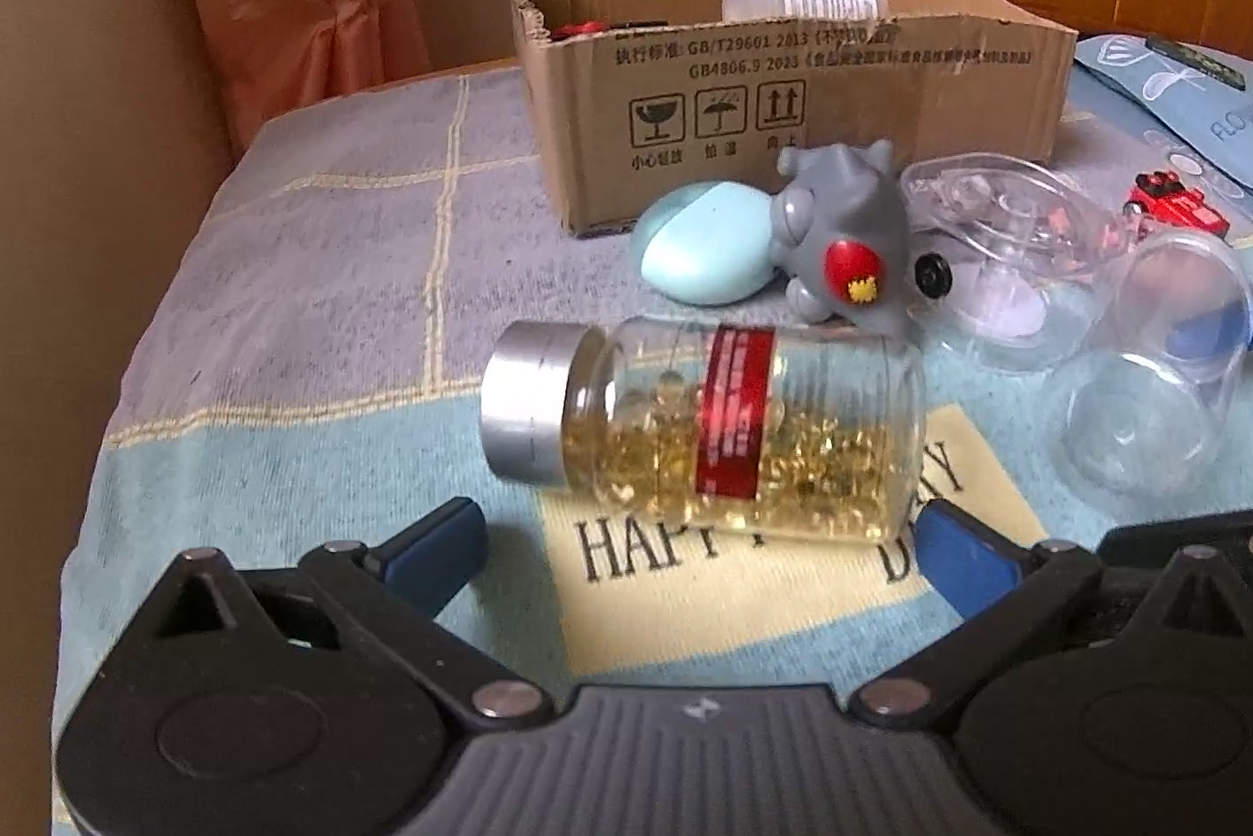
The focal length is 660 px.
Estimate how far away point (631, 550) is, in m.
0.149
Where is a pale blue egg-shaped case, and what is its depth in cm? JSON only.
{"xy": [701, 242], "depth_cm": 20.8}
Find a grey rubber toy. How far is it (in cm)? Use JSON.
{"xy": [839, 246], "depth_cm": 17.7}
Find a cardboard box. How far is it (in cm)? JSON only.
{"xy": [637, 114], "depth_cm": 22.0}
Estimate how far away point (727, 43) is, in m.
0.213
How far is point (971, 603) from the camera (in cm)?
10.8
